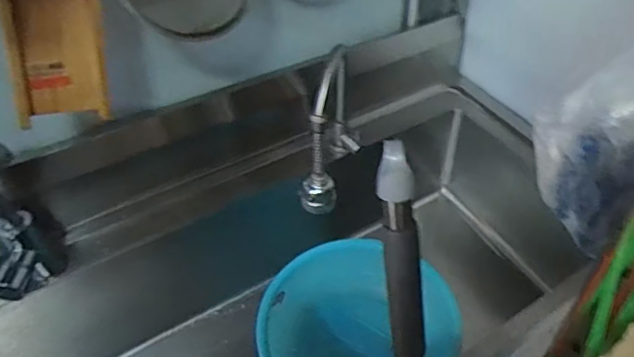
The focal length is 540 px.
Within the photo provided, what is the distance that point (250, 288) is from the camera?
43.35 inches

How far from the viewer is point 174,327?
41.29 inches

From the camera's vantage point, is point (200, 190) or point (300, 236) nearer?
point (200, 190)

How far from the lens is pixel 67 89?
0.705 metres

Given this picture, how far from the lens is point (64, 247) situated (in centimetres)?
88.6

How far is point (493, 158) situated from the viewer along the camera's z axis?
1.120m

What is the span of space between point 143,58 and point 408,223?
50.6cm

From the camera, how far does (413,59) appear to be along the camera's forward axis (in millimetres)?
1126

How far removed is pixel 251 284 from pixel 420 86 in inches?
21.63

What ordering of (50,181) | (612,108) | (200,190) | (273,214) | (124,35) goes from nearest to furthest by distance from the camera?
(612,108), (124,35), (50,181), (200,190), (273,214)

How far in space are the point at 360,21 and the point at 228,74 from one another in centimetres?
28.2

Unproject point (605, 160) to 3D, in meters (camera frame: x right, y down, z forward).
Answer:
(0.227, -0.014, 0.405)

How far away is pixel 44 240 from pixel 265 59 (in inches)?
17.52

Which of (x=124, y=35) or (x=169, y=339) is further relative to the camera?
(x=169, y=339)

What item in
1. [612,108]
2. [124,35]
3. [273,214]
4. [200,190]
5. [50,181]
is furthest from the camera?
[273,214]

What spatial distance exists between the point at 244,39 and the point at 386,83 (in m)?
0.347

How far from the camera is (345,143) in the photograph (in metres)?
1.008

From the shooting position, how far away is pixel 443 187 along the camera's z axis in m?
1.241

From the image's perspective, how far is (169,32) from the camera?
76.8 centimetres

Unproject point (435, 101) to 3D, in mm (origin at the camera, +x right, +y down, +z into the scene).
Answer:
(243, -157, 1085)

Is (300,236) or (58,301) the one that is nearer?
(58,301)

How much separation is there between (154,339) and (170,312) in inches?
2.11

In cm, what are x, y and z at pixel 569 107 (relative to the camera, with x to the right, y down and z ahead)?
(20.1, -5.7, 41.3)
